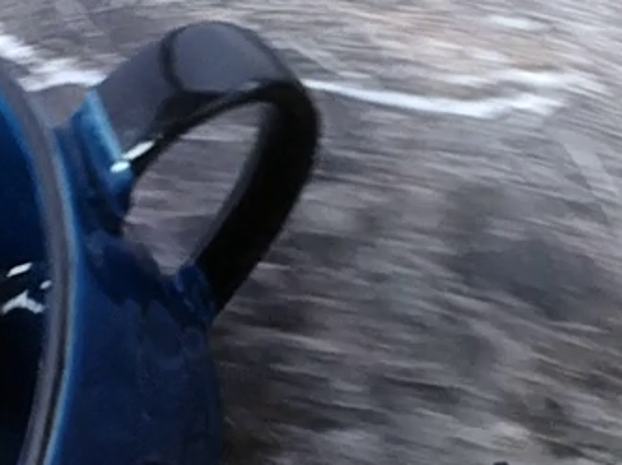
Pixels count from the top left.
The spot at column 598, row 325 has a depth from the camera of 13.6 centimeters.
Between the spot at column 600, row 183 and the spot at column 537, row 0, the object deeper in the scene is the spot at column 537, row 0.
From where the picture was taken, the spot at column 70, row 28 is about 18.6 centimeters away.
